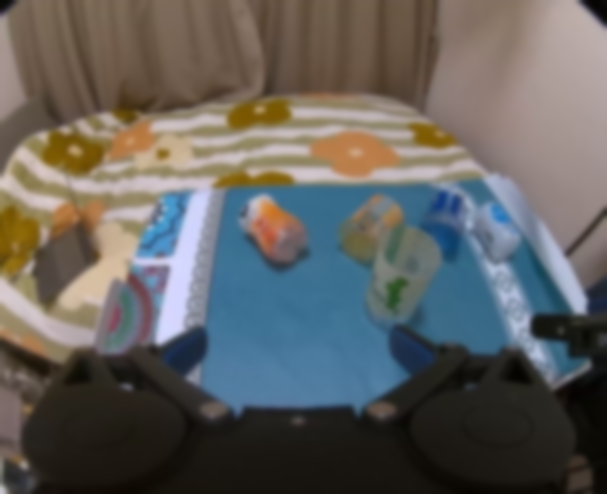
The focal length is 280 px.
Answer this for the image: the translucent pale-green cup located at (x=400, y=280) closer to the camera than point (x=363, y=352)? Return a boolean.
true
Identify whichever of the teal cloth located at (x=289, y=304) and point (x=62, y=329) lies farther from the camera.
point (x=62, y=329)
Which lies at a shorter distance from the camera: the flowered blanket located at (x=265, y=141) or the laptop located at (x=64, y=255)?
the laptop
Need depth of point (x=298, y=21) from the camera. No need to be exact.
around 1004 mm
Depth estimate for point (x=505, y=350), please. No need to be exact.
around 82 mm
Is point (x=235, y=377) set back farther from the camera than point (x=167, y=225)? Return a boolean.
false
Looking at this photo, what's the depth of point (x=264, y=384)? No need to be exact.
around 279 mm
